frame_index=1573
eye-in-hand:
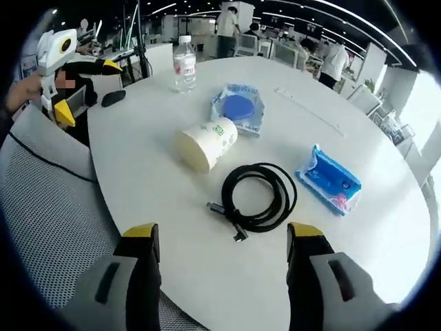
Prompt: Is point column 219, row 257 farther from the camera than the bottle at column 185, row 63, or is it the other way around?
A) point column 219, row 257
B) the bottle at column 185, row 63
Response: B) the bottle at column 185, row 63

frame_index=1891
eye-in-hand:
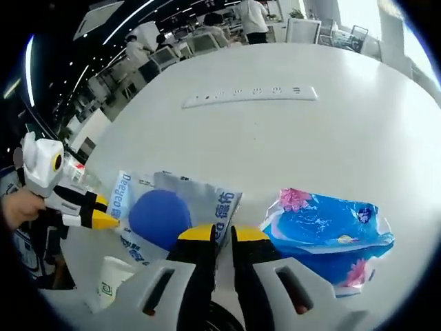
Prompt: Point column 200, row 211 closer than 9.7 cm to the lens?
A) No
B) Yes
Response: A) No

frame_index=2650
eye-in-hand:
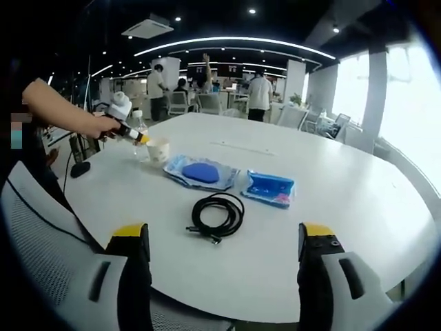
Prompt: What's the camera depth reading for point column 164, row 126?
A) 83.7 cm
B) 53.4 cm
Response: A) 83.7 cm

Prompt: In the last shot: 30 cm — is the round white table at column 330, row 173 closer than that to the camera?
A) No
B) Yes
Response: A) No

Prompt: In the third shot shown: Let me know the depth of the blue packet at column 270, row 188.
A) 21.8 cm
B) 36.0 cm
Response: B) 36.0 cm

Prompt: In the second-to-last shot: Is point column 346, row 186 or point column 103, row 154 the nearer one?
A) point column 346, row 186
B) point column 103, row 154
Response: A) point column 346, row 186

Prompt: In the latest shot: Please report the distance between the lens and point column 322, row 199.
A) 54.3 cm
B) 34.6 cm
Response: B) 34.6 cm

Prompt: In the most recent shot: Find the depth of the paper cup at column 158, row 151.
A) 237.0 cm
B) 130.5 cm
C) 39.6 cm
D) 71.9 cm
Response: C) 39.6 cm

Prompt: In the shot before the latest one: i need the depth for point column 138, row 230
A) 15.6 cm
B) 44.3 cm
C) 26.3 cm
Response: A) 15.6 cm

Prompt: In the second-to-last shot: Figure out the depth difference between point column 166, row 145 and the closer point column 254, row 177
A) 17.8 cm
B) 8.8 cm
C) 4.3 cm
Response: B) 8.8 cm

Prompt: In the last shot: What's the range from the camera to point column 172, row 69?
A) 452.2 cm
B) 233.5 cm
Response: A) 452.2 cm

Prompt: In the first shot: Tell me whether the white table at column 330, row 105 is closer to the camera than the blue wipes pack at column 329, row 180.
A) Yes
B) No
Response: B) No

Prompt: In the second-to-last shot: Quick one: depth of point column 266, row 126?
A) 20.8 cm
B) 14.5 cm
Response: A) 20.8 cm

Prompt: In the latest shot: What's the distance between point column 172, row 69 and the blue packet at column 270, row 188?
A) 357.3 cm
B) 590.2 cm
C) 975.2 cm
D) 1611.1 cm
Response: B) 590.2 cm

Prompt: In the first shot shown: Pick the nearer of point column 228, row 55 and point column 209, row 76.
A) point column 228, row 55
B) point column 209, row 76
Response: B) point column 209, row 76

